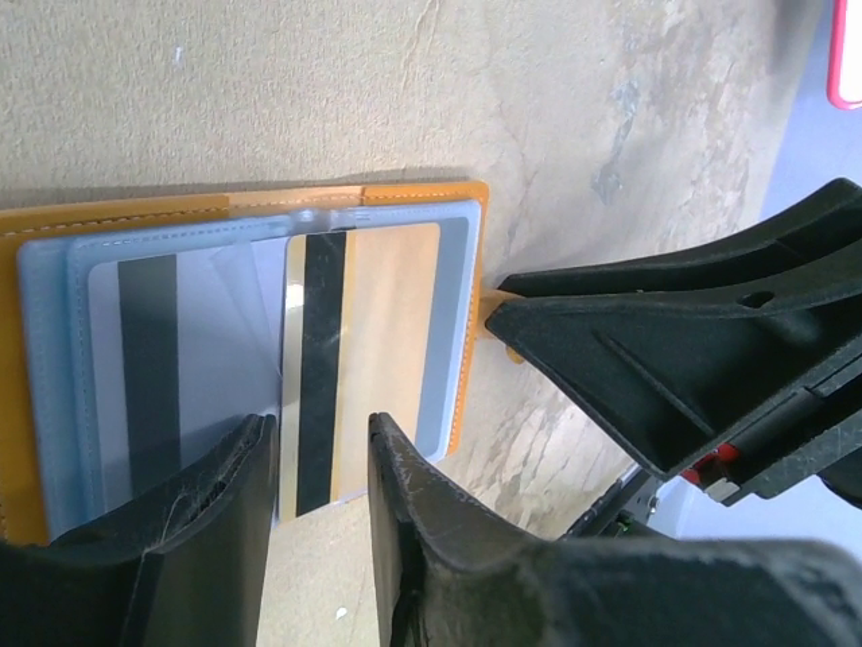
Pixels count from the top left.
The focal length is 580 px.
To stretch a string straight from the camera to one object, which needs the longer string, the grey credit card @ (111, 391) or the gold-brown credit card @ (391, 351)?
the gold-brown credit card
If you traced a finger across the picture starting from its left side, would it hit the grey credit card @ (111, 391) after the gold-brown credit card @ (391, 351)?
no
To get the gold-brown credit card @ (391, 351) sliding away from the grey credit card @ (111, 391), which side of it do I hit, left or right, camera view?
left
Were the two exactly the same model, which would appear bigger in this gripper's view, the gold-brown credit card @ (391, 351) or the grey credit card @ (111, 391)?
the grey credit card
